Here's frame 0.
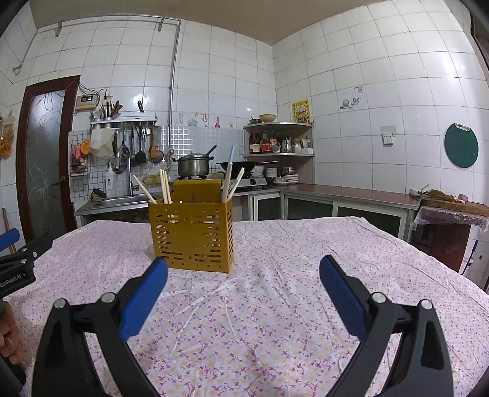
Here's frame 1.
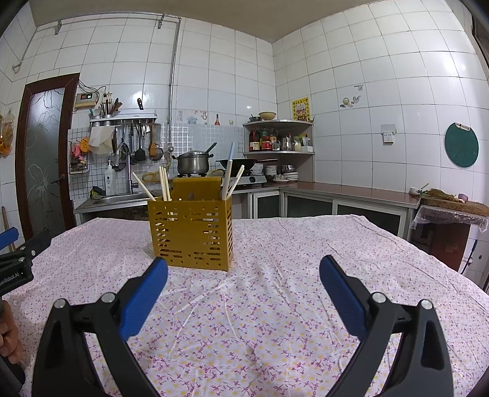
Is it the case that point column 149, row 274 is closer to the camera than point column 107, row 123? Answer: yes
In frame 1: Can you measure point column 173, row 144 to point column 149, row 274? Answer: 174 cm
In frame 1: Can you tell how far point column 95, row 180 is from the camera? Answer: 128 cm
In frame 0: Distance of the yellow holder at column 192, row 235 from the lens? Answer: 34 cm
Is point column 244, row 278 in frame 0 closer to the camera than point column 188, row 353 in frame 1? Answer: no
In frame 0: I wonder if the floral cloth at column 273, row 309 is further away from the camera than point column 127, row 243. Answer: no
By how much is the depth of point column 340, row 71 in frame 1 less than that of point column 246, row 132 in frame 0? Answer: 61 cm
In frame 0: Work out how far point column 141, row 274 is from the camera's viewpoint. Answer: 31 cm
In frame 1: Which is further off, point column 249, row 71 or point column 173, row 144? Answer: point column 249, row 71
